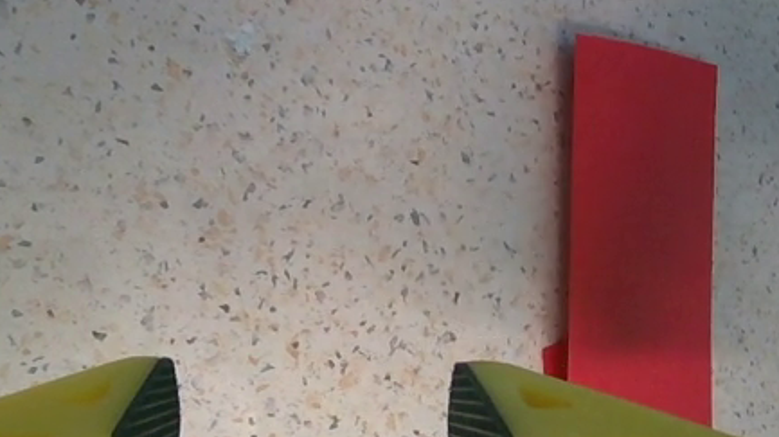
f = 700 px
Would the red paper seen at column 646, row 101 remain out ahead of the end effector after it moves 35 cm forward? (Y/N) N
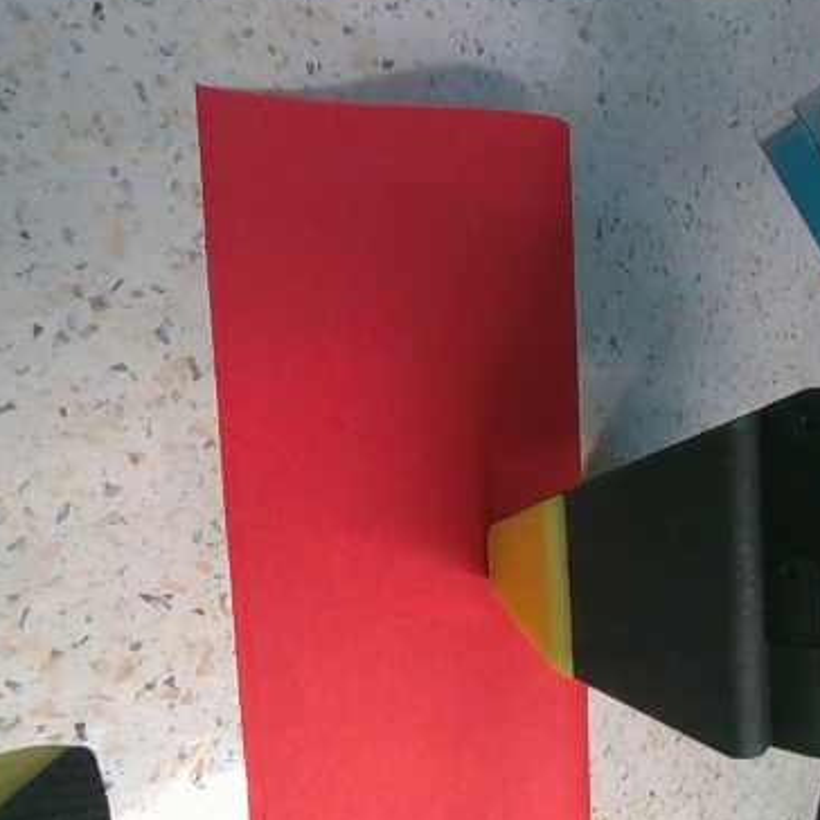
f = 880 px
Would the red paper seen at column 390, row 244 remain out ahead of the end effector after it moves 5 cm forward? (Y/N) Y
